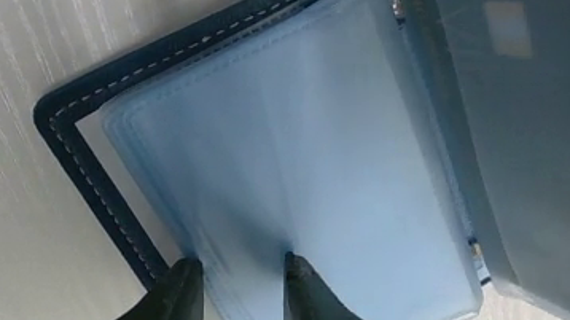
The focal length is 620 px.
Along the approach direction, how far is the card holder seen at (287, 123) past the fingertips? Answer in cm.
Estimated 1.4 cm.
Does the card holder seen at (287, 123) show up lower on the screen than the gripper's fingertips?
No.
